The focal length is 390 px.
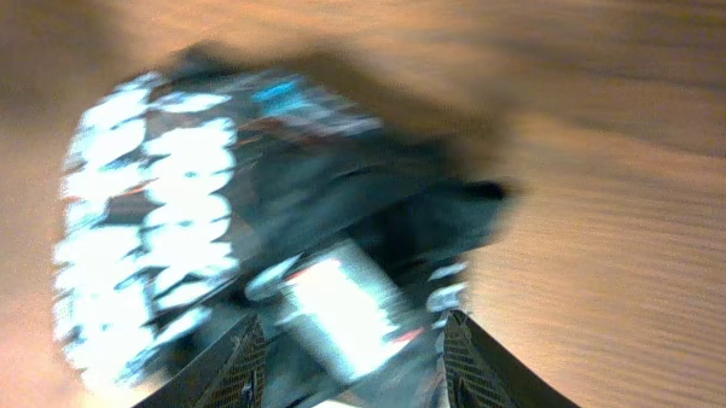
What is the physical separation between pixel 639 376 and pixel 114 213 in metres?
0.283

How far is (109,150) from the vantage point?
8.03 inches

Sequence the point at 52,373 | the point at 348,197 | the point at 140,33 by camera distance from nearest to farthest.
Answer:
the point at 348,197 → the point at 140,33 → the point at 52,373

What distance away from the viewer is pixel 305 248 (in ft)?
0.618

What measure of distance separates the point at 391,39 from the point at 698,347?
214 mm

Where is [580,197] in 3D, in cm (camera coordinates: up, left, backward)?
(0.3, -10.7, -19.6)

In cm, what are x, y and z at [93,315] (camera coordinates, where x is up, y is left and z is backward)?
(-6.4, 15.4, -21.9)

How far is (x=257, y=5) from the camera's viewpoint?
0.220 meters

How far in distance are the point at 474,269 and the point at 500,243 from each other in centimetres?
2.0

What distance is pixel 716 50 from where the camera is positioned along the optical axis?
0.592 feet

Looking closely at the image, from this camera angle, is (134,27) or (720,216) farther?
(134,27)

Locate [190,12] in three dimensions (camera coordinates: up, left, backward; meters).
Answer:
(0.114, 0.103, -0.228)

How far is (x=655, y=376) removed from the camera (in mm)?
196

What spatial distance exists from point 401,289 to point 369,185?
5.3 cm

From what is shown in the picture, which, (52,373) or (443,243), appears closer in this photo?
(443,243)

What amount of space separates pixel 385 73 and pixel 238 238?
11.5cm

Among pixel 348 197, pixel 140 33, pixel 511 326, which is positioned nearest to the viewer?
pixel 348 197

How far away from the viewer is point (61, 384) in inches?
10.57

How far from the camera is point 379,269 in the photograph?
0.190 m

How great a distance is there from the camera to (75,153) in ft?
0.822

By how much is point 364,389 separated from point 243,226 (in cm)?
10.4

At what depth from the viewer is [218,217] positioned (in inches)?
7.62

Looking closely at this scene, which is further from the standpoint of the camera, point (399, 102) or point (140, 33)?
point (140, 33)
